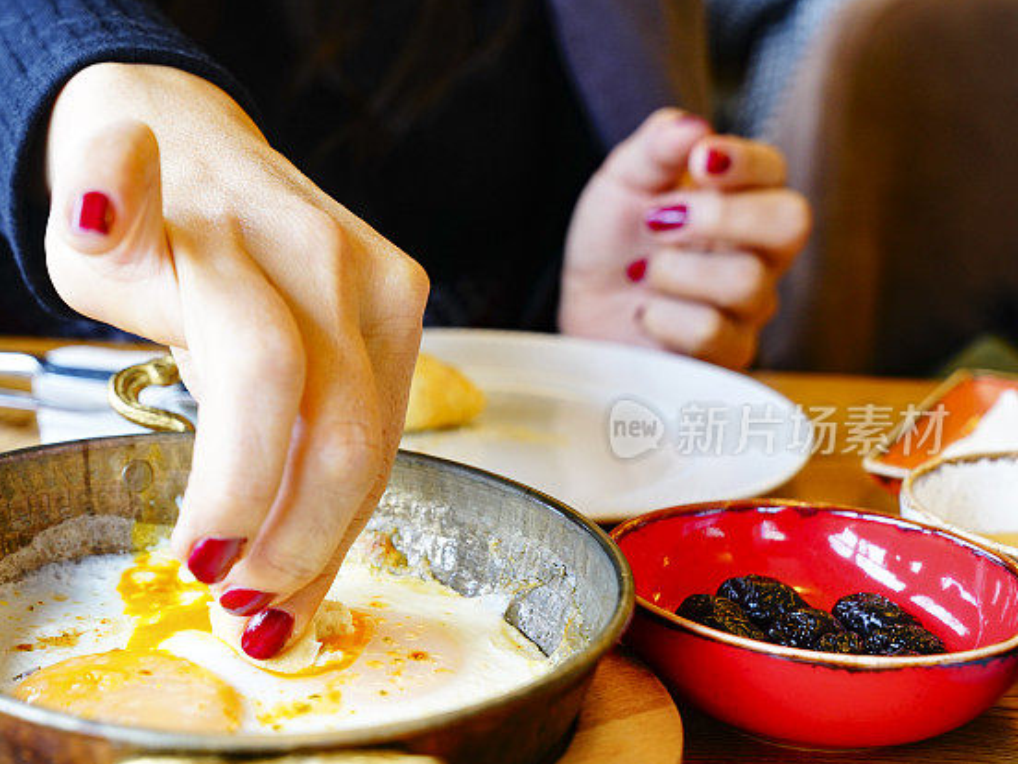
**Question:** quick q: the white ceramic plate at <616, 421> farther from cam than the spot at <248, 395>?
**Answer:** yep

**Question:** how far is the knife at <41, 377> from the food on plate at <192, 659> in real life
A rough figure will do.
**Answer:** 0.19 m

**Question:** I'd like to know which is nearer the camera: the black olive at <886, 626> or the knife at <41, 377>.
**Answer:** the black olive

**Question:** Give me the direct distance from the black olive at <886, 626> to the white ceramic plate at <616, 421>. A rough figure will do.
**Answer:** 0.20 m

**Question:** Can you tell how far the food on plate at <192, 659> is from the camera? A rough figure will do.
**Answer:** 0.42 m

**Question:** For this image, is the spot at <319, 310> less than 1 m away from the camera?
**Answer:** yep

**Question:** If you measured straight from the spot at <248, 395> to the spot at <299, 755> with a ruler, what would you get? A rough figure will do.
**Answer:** 0.08 m

